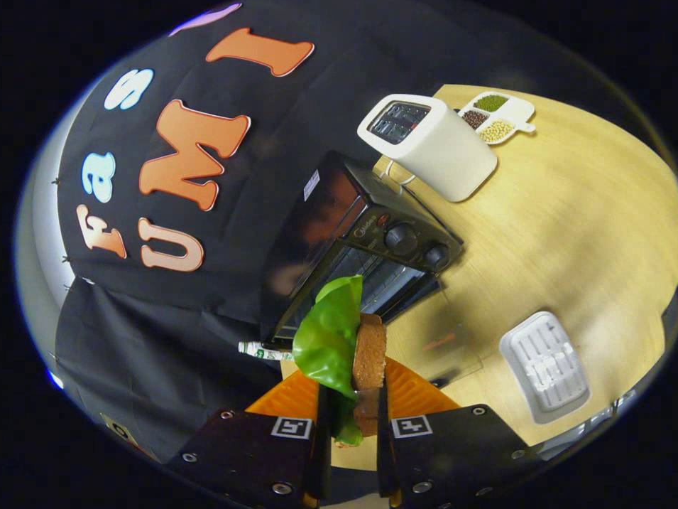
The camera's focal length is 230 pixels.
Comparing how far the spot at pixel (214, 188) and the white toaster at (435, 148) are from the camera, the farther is the spot at pixel (214, 188).
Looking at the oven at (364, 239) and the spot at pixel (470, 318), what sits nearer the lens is the oven at (364, 239).
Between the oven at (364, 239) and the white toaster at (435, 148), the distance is 16.3 cm.
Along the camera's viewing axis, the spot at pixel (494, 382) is 20.0 cm out.
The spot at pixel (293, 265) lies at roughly 31.1 cm from the camera.
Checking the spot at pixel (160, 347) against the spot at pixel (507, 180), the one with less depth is the spot at pixel (507, 180).
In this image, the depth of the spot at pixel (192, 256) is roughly 77.7 cm.
